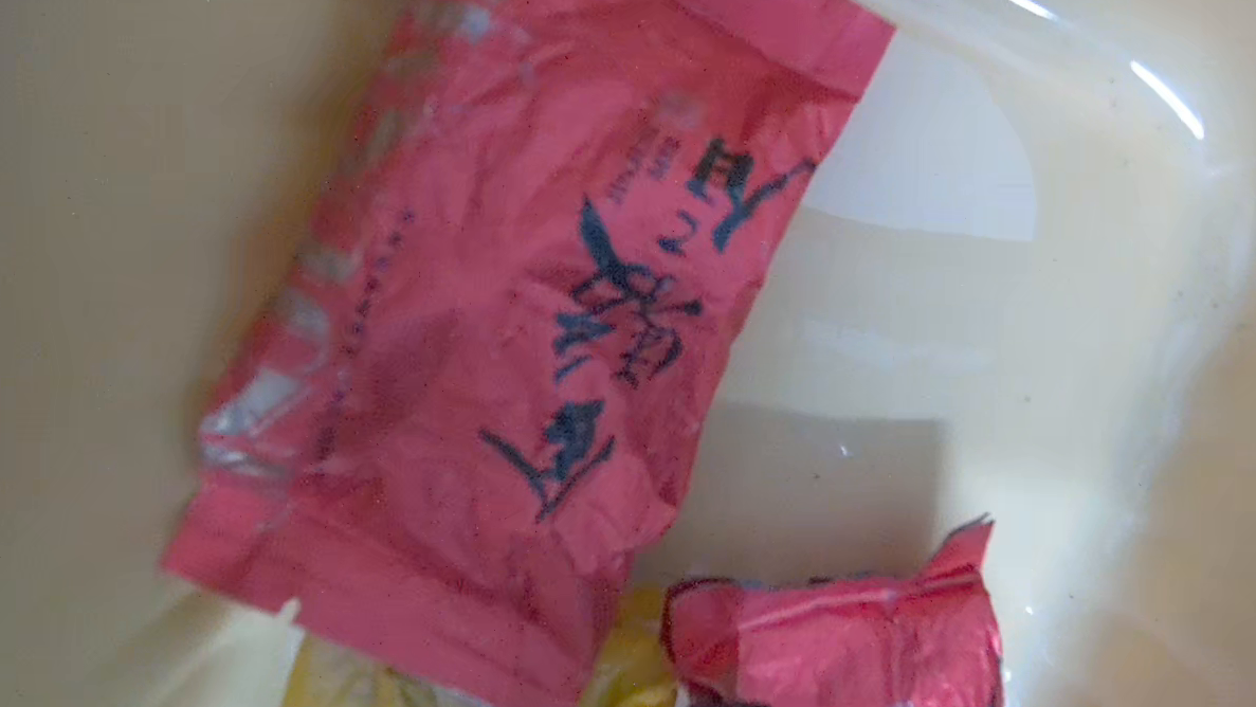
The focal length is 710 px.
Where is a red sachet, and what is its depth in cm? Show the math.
Location: (448, 436)
Edges: (335, 177), (724, 367)
Size in pixels = √((724 − 335)² + (367 − 177)²) = 433 px
Actual size ≈ 4.9 cm
Distance = focal length × actual size ÷ size in pixels = 710 × 4.9 ÷ 433 = 8.0 cm
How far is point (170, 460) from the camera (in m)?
0.083
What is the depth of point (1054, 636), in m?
0.133
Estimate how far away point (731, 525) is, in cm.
12.2
